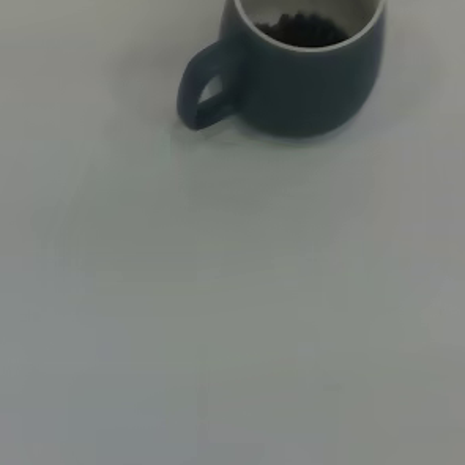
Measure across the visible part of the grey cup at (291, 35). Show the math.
Actual size ≈ 8.7 cm
Endpoints: (221, 30), (382, 42)
Size in pixels = √((382 - 221)² + (42 - 30)²) = 161 px
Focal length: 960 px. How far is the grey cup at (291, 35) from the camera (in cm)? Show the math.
Distance from the camera = focal length · actual size / size in pixels = 960 · 8.7 / 161 = 51.9 cm
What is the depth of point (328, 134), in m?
0.58
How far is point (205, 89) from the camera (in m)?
0.57
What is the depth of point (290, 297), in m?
0.55
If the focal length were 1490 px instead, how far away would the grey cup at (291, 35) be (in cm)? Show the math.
Distance from the camera = focal length · actual size / size in pixels = 1490 · 8.7 / 161 = 80.5 cm
